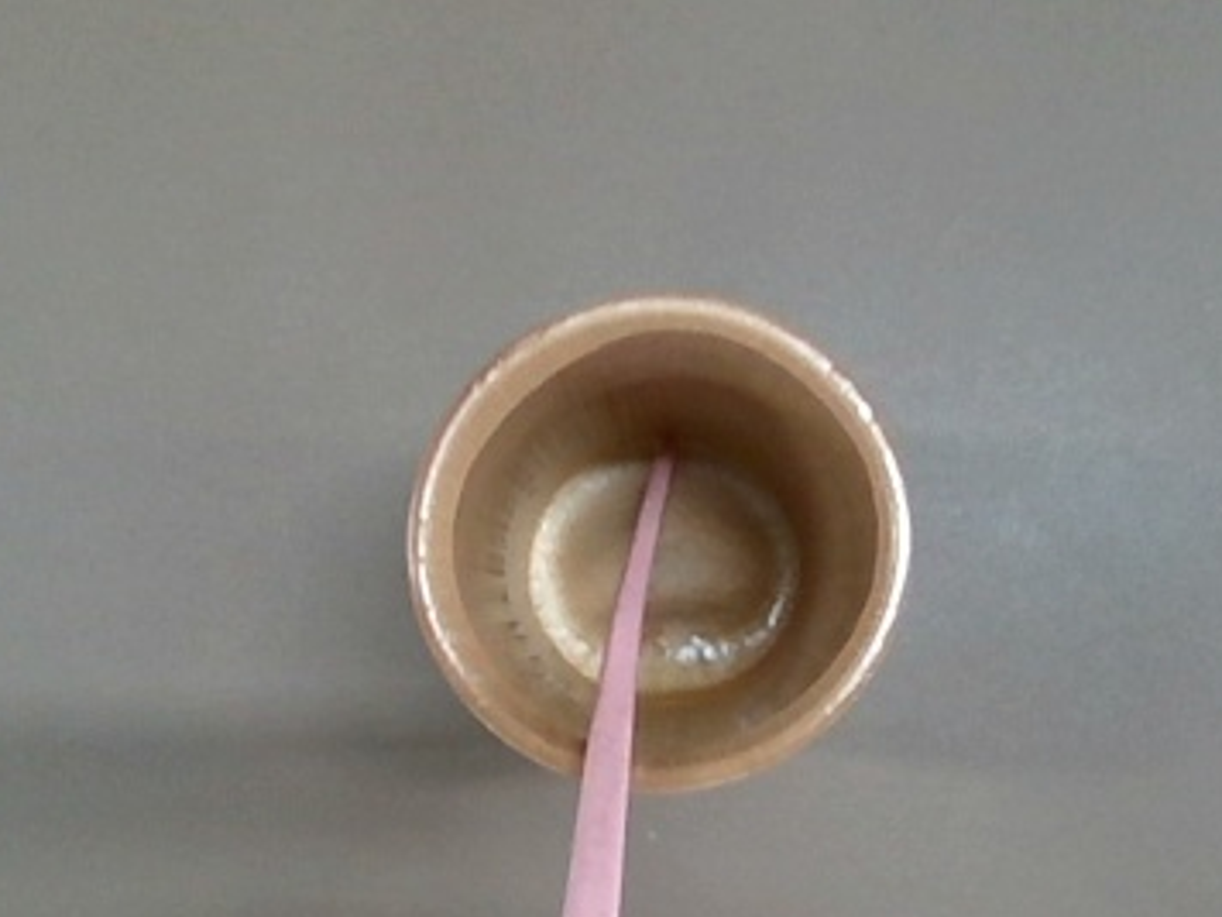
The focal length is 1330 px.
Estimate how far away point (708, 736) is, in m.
0.24
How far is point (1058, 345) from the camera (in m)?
0.34
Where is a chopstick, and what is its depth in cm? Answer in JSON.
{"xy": [598, 843], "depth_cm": 17.8}
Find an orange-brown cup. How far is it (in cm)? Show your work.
Position in the image: (468, 516)
Endpoints: (410, 546), (907, 546)
Span in pixels = 907 - 410 = 497 px
True span ≈ 8.1 cm
Distance from the camera = focal length * true span / span in pixels = 1330 * 8.1 / 497 = 21.7 cm
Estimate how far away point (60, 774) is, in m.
0.34
